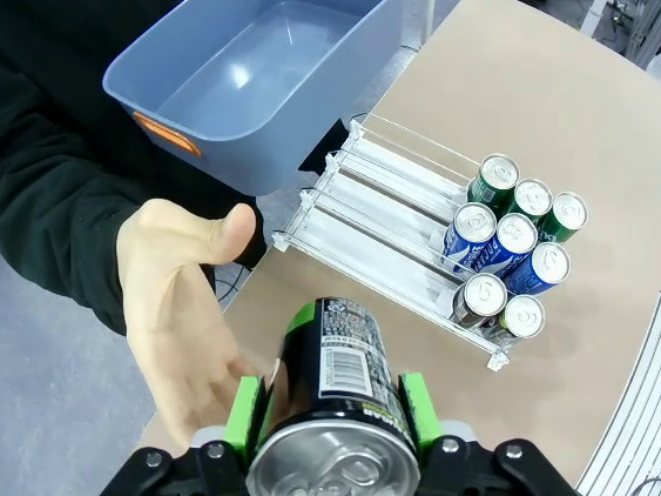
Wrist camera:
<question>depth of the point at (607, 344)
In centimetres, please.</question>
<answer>About 54.4 centimetres</answer>
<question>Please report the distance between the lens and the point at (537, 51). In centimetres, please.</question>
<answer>About 73.7 centimetres</answer>
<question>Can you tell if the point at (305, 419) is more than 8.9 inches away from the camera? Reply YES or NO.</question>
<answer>NO</answer>
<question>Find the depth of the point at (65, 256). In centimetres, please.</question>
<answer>About 29.1 centimetres</answer>
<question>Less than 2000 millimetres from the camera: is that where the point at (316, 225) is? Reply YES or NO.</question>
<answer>YES</answer>
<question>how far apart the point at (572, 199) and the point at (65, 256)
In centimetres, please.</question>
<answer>About 56.0 centimetres</answer>
